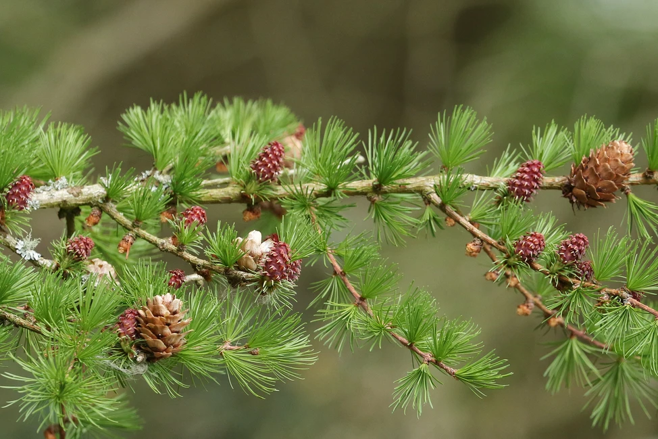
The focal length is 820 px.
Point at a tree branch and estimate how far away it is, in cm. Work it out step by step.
Location: (369, 311)
Edges: (311, 214), (455, 379)
Span in pixels = sqrt((455 - 311)^2 + (379 - 214)^2) = 219 px
True span: about 8.2 cm
Distance = focal length * true span / span in pixels = 820 * 8.2 / 219 = 30.7 cm
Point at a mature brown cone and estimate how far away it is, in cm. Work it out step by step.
Location: (600, 175)
Edges: (571, 201), (631, 146)
Span in pixels = sqrt((631 - 571)^2 + (201 - 146)^2) = 81 px
True span: about 3.1 cm
Distance = focal length * true span / span in pixels = 820 * 3.1 / 81 = 31.4 cm
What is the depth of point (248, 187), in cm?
33.7
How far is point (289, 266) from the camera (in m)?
0.289
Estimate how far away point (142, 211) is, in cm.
31.6
